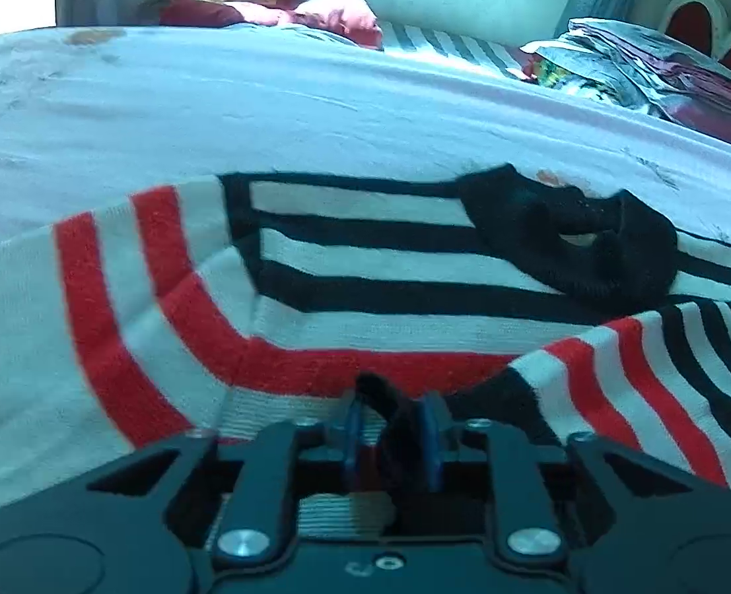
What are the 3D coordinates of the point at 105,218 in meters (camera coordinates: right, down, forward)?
(-0.120, -0.035, 0.202)

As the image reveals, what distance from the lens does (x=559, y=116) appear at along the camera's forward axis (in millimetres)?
402

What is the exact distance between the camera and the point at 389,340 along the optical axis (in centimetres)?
18.9

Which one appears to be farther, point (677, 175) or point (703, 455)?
point (677, 175)

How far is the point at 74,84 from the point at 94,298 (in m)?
0.233

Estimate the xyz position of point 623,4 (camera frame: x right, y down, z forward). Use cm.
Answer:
(98.8, -113.4, 146.6)

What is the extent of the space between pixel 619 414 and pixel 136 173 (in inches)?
10.25

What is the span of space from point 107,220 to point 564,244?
0.236m

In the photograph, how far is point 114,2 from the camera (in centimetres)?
136.5

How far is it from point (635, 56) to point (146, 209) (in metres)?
1.219

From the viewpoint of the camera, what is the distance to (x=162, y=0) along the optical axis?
1.400 metres

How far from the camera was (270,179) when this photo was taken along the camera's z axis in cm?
23.7

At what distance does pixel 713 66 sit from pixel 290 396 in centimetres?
138.3

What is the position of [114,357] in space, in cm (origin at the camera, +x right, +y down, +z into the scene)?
(-8.8, 2.1, 15.7)

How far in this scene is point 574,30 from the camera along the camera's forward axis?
1.250m

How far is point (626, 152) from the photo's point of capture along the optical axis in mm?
382

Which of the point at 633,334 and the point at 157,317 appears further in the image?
the point at 633,334

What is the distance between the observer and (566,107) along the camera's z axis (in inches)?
16.18

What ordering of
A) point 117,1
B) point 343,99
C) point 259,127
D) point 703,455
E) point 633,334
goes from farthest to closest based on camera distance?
point 117,1 → point 343,99 → point 259,127 → point 633,334 → point 703,455

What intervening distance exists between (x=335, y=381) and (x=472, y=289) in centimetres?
8.3

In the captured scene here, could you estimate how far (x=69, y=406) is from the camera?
14.0 cm

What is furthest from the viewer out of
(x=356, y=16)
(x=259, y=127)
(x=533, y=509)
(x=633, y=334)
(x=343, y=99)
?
(x=356, y=16)

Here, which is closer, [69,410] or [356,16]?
[69,410]
